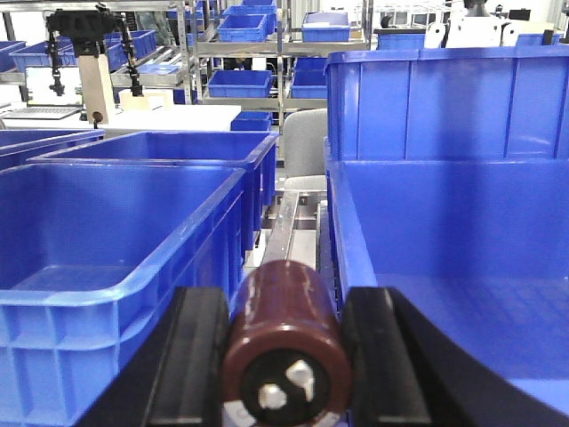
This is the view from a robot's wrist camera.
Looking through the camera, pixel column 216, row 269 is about 50 cm away.
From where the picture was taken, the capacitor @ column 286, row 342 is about 10 cm away.
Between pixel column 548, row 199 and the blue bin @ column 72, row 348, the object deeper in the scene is pixel column 548, row 199.
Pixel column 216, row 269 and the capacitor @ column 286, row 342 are 41 cm apart.
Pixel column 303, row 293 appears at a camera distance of 12 cm.
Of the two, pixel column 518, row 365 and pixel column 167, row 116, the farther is pixel column 167, row 116.
